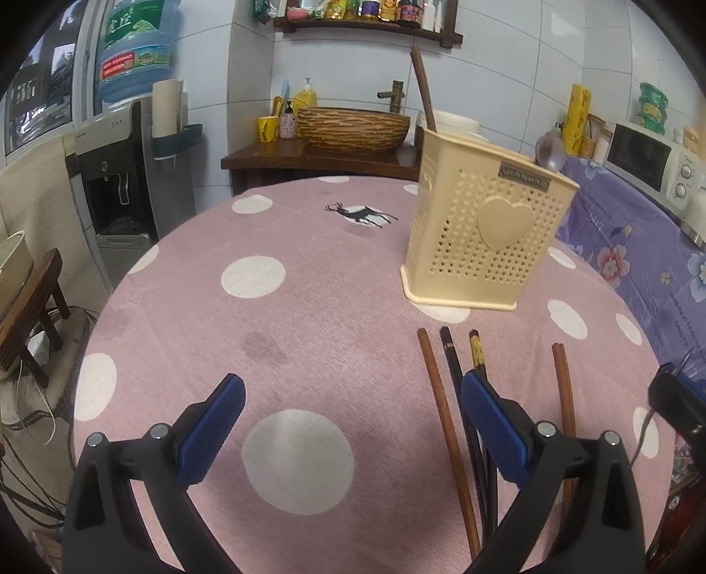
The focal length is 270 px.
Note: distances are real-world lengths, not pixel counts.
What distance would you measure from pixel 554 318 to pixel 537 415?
0.490 feet

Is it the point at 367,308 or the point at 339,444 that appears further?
the point at 367,308

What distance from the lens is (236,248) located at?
30.3cm

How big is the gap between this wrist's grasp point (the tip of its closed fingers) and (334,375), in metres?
0.063

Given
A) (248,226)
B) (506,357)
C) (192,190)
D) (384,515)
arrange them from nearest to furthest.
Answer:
(384,515) → (506,357) → (248,226) → (192,190)

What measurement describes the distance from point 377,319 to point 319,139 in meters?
0.705

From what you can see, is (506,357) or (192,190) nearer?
(506,357)

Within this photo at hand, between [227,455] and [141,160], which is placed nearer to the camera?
[227,455]

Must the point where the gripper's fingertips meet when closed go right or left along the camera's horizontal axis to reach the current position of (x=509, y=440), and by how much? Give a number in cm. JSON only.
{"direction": "right", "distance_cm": 4.9}

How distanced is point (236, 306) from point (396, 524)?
215 mm

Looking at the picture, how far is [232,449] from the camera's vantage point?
0.137 m

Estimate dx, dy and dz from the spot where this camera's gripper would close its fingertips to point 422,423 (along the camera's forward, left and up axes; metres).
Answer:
(0.035, -0.046, -0.051)

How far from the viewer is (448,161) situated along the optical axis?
0.167m

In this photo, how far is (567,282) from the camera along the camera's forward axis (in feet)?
1.081

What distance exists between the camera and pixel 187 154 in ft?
2.325

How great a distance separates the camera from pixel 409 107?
0.940 meters

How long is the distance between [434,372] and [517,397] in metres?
0.078

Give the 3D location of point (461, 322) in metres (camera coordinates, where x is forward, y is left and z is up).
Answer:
(0.243, -0.102, -0.025)

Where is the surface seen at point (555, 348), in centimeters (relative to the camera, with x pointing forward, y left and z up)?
(22.0, -20.9, -5.4)

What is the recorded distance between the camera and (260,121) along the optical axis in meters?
0.849

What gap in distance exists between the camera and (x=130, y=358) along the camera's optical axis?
16.9 cm

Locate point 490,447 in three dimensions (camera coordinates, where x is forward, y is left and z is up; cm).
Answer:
(7.7, -4.9, -5.4)

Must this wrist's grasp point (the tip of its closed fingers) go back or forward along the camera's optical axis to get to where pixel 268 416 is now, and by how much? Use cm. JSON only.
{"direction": "forward", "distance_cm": 2.9}

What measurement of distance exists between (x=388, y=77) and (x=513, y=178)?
3.523 feet

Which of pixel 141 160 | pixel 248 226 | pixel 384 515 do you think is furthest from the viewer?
pixel 141 160

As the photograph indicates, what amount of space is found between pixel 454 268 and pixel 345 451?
0.177 m

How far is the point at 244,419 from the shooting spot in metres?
0.154
